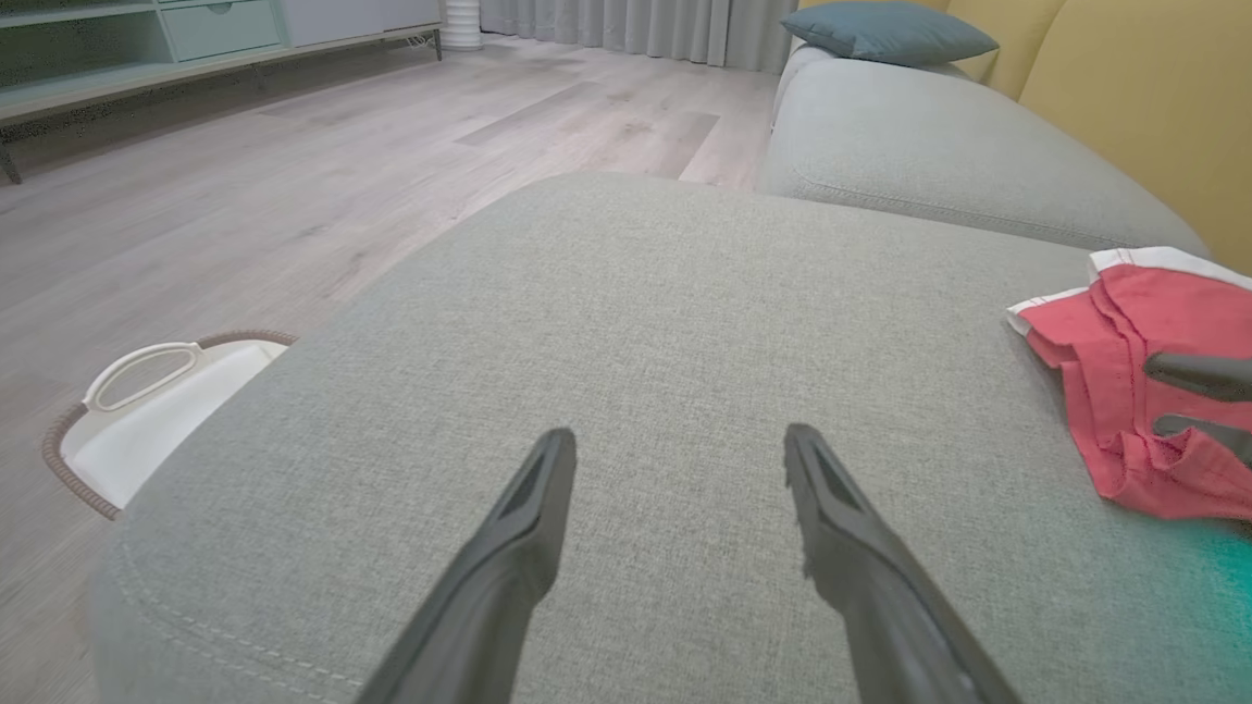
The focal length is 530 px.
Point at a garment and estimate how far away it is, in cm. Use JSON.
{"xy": [1162, 304], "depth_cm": 24.8}
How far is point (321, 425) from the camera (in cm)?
22.6
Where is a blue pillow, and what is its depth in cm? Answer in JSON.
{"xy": [891, 32], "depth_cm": 144.6}
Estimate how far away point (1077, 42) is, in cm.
113.6
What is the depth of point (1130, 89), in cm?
91.2
